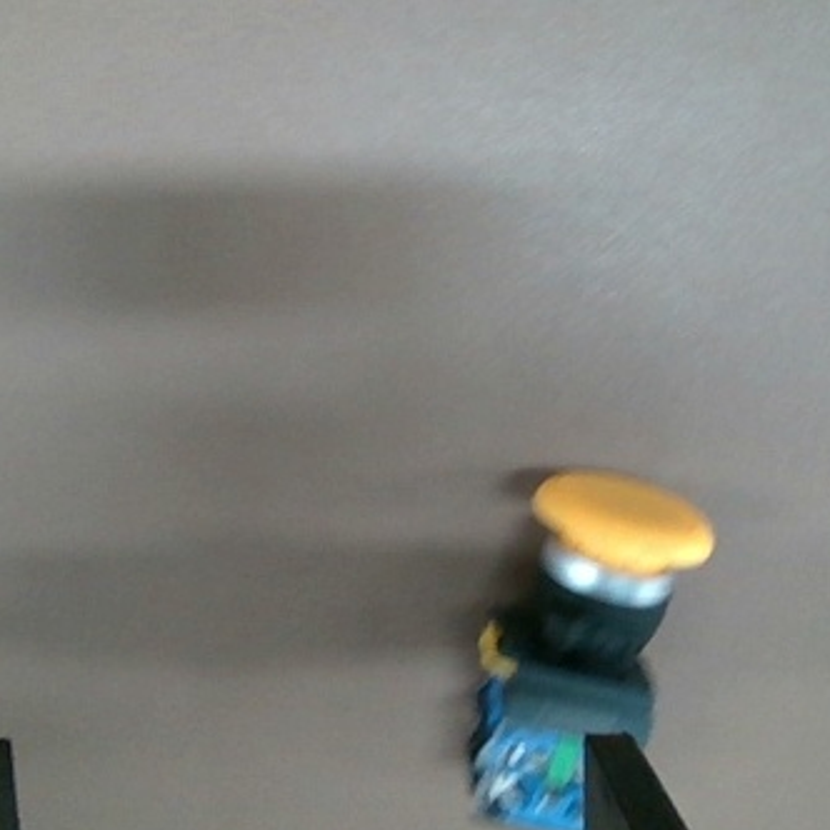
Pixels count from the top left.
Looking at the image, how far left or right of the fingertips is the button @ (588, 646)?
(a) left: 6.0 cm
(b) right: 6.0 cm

b

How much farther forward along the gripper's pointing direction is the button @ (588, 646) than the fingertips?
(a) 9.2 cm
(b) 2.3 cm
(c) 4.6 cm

c

